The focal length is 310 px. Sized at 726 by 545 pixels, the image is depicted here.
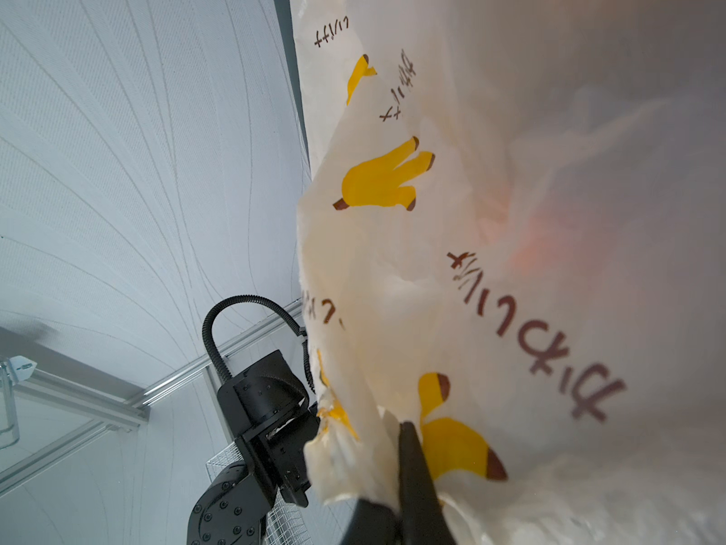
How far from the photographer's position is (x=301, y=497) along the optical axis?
311 millimetres

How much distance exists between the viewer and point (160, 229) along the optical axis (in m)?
0.577

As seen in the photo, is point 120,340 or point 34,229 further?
point 120,340

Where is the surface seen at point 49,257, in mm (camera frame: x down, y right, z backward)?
(-22, -464, -508)

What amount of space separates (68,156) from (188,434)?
0.615 m

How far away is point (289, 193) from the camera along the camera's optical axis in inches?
27.12

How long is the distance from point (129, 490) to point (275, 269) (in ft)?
1.782

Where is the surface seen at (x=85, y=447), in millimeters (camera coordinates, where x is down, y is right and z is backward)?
(382, -644, -802)

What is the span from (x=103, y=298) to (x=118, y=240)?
0.403ft

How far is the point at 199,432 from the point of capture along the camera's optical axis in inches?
31.11

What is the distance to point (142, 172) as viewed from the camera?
0.500 m

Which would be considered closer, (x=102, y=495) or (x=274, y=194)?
(x=274, y=194)

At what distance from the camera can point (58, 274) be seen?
53.3 cm

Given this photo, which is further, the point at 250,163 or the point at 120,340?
the point at 120,340

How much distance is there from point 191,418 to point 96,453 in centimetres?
20.5

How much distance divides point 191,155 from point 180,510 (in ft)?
2.265

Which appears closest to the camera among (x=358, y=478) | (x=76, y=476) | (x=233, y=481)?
(x=358, y=478)

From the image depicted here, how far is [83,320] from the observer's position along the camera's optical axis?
24.00 inches

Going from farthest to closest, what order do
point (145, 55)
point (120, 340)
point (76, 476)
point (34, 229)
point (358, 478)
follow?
point (76, 476) → point (120, 340) → point (34, 229) → point (145, 55) → point (358, 478)

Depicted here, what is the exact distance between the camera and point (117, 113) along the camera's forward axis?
1.434ft

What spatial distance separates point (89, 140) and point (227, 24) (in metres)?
0.234

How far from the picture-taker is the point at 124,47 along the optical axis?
1.304ft

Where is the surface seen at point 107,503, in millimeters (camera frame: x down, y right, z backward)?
(466, -546, -737)
